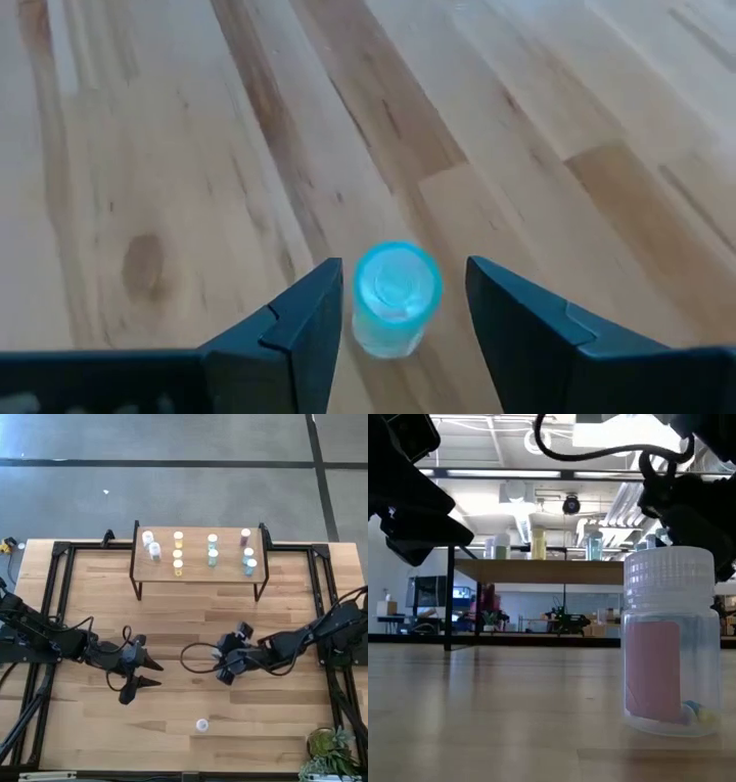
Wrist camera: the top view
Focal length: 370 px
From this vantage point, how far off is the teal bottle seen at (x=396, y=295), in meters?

I'd estimate 0.09m.

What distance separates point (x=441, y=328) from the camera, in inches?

About 6in.

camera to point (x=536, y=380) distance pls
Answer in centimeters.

I'd say 7cm.

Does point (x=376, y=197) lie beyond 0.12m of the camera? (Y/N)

Y

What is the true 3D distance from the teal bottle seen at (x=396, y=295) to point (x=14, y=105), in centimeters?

About 22cm.

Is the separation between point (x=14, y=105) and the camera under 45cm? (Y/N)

Y

